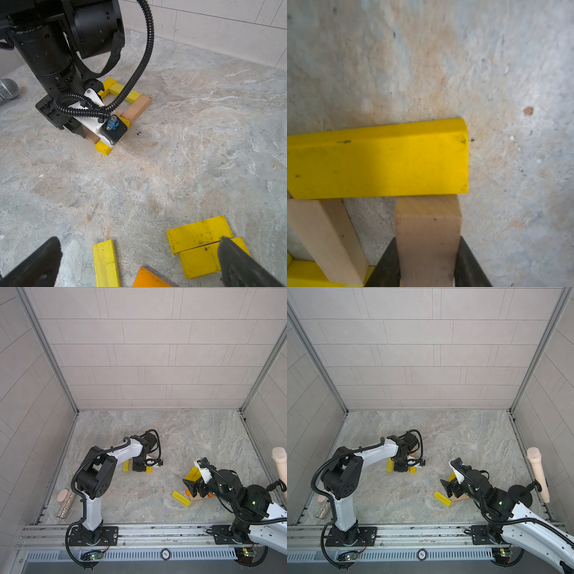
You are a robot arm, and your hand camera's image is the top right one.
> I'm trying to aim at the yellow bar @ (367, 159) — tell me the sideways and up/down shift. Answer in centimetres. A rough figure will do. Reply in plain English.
The sideways and vertical offset from the gripper's axis to the yellow bar @ (367, 159) is 3 cm to the left and 5 cm up.
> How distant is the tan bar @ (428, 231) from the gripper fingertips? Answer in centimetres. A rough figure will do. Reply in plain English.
Measured at the fingertips, my distance to the tan bar @ (428, 231) is 3 cm.
